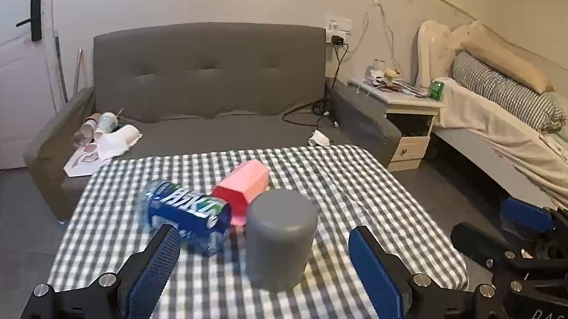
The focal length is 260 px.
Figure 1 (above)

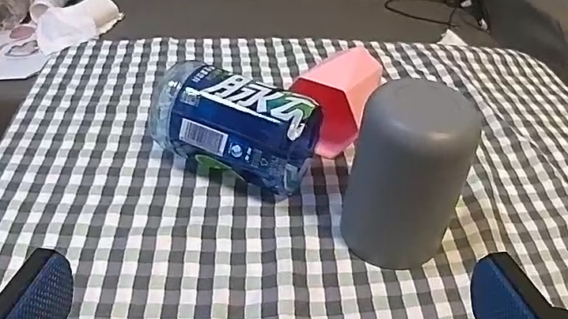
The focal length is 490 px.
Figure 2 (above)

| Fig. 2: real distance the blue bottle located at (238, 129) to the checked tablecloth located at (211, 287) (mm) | 102 |
